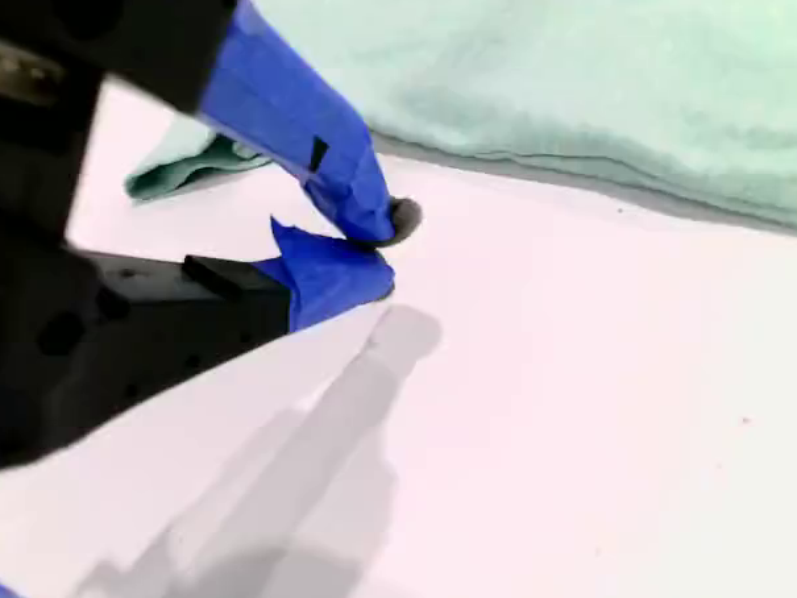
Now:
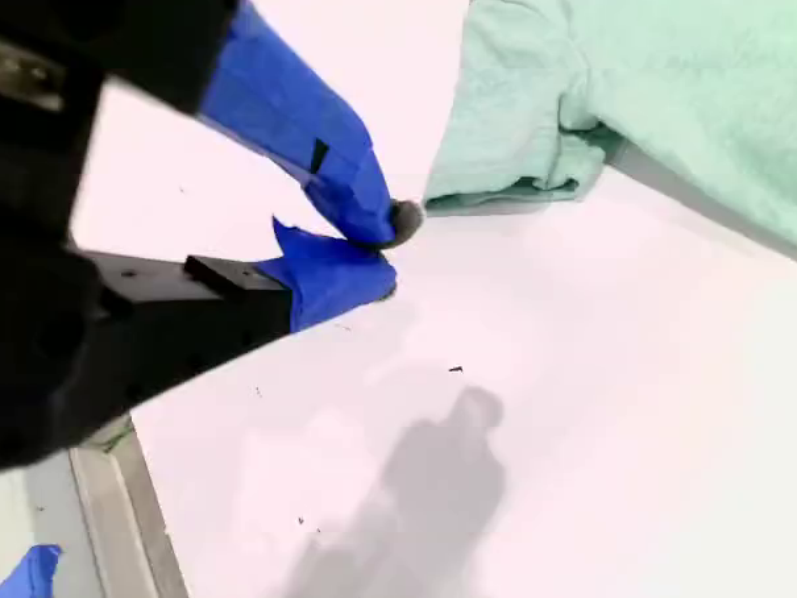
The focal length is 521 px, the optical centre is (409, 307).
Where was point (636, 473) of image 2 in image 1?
[341, 328]
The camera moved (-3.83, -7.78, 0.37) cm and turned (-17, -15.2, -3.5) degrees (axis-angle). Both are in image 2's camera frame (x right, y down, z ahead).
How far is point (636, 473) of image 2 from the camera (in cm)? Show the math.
Match in image 1: (341, 328)
Lens distortion: small
Without the rotation = (341, 328) rotated by (17, 15.2, 3.5) degrees = (485, 169)
Parallax in y = 169 - 473 = -304 px
Pixels from centre = 169 - 307 = -138 px
Depth = (focal length × move down - pixels from centre × move ahead) / parallax = (521 × (-7.78) - (-138) × 0.37) / (-304) = (-4053.38 - (-51.06)) / (-304) = -4002.32 / (-304) = 13.2 cm
